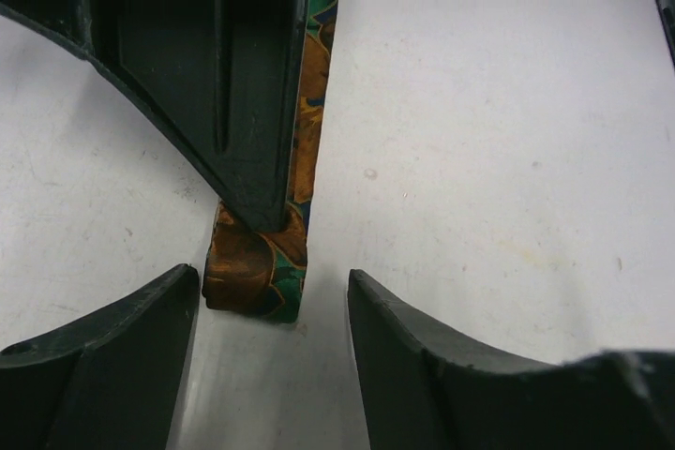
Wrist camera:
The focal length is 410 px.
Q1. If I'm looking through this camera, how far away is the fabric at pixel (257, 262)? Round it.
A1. 0.14 meters.

